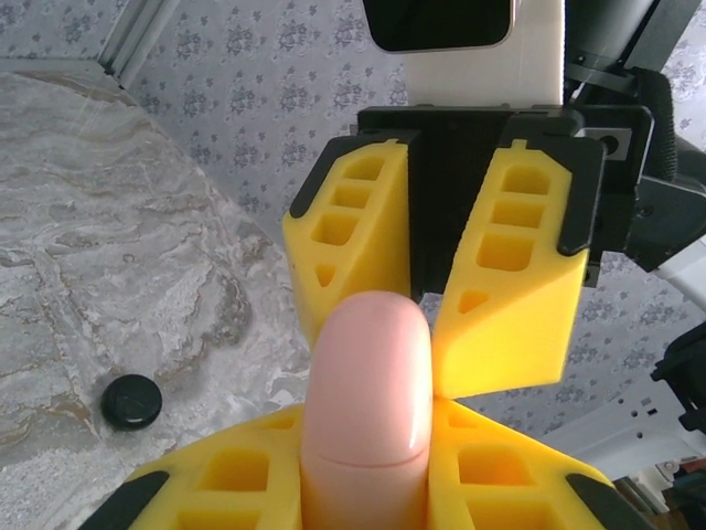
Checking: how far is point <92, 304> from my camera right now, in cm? Around 41.1cm.
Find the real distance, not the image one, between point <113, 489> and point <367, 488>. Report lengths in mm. Roughly 363mm in a straight line.
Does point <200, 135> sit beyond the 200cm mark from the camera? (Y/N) N
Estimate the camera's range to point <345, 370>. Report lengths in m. Its depth is about 0.064m.
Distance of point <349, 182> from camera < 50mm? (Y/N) N
